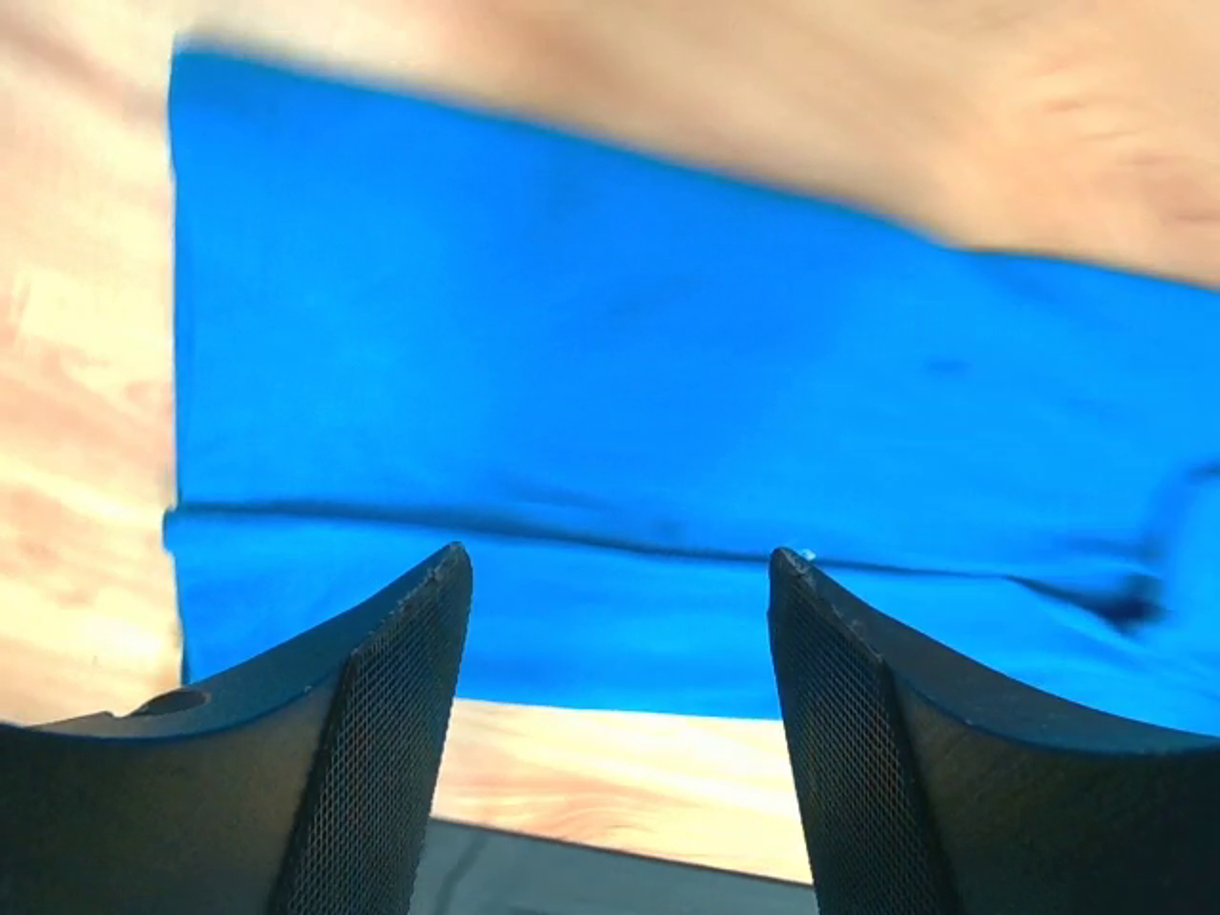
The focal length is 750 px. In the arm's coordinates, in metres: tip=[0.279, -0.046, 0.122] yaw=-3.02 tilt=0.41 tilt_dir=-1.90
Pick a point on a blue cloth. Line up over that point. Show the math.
Blue cloth: at (607, 366)
Where the gripper would land: (558, 364)
Offset right in the picture ≈ 0.016 m
Offset up in the picture ≈ -0.002 m
Picture right, in the arm's axes = (cos(yaw), sin(yaw)) = (cos(-3.02), sin(-3.02)) = (-0.993, -0.121)
Picture up, in the arm's axes = (-sin(yaw), cos(yaw)) = (0.121, -0.993)
Move = offset right * picture right + offset up * picture up = 0.016 * (-0.993, -0.121) + (-0.002) * (0.121, -0.993) = (-0.016, 0.000) m
New position = tip + move = (0.279, -0.046) + (-0.016, 0.000) = (0.263, -0.046) m
Length of the move = sqrt((-0.016)^2 + 0.000^2) = 0.016 m
Lined up to begin with (within 0.02 m)? 0.016 < 0.02, so yes
